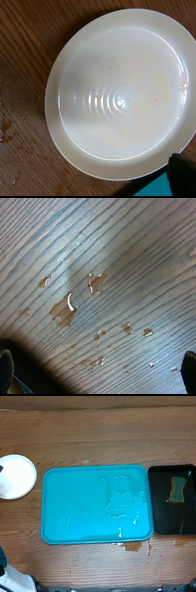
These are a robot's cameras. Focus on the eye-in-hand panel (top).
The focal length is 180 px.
fingertips → the plate at (125, 98): 13.7 cm
